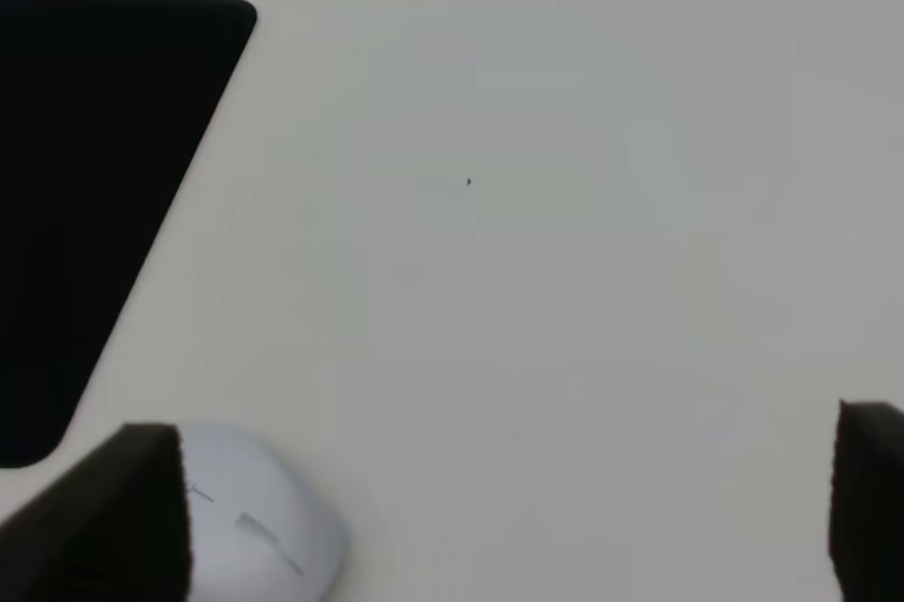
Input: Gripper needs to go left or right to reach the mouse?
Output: left
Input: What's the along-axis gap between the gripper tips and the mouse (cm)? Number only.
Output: 18.5
